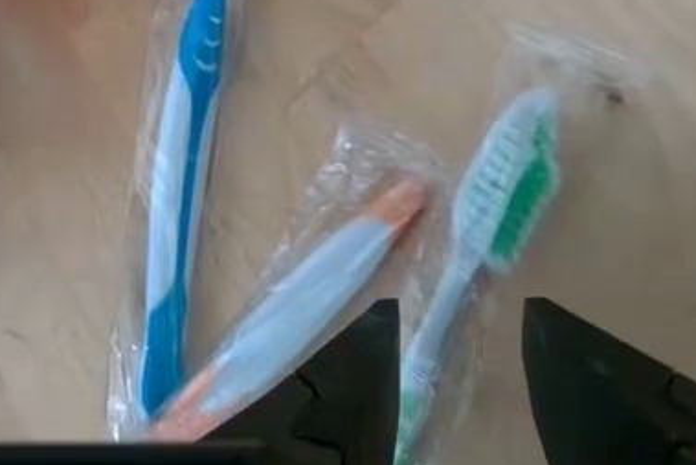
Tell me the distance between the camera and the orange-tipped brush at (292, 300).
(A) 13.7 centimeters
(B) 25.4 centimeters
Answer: (A) 13.7 centimeters
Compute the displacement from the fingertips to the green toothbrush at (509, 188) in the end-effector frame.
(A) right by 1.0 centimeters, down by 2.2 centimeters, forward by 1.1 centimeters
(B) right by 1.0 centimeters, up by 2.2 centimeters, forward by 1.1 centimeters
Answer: (B) right by 1.0 centimeters, up by 2.2 centimeters, forward by 1.1 centimeters
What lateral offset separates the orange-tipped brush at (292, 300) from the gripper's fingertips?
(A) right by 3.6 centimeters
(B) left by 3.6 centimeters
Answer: (B) left by 3.6 centimeters
